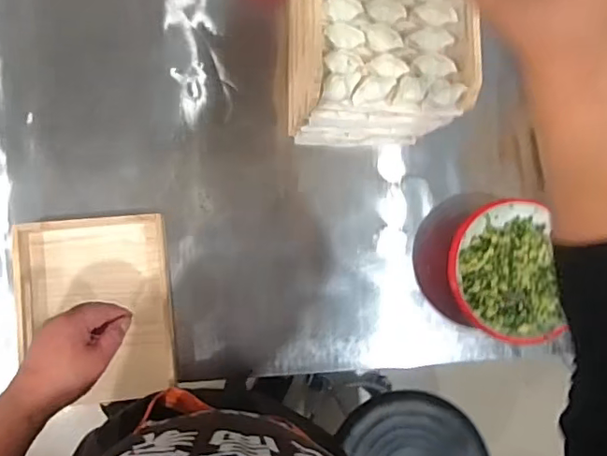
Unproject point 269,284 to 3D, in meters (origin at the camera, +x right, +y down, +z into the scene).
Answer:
(-0.051, 0.083, 0.783)

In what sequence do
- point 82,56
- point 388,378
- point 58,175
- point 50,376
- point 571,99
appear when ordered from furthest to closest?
point 388,378, point 82,56, point 58,175, point 50,376, point 571,99

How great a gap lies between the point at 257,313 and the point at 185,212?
17.9 centimetres

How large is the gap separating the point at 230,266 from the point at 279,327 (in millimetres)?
113

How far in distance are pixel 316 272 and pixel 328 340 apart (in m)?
0.099

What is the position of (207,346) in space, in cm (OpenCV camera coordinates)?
(-13.8, 16.9, 74.8)

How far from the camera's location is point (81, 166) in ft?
2.436

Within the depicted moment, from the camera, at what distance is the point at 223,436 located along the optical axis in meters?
0.436

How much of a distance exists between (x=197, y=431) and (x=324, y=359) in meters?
0.345

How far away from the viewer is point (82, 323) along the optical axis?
524 millimetres

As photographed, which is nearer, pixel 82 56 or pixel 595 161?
pixel 595 161

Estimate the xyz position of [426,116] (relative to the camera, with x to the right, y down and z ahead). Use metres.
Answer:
(0.150, -0.137, 0.684)

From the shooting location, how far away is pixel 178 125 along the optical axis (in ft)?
2.479

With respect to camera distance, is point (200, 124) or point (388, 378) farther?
point (388, 378)

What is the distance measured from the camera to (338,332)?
0.780 m

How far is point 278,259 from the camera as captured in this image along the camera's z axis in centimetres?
78.8

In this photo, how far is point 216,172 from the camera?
76.8 centimetres

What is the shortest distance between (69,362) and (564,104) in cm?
46.3

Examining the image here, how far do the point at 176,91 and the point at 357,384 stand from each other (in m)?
1.062

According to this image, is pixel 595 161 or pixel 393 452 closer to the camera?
pixel 595 161

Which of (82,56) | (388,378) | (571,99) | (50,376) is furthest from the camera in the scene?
(388,378)

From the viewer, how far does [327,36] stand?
643 mm

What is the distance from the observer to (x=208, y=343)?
75.0 cm
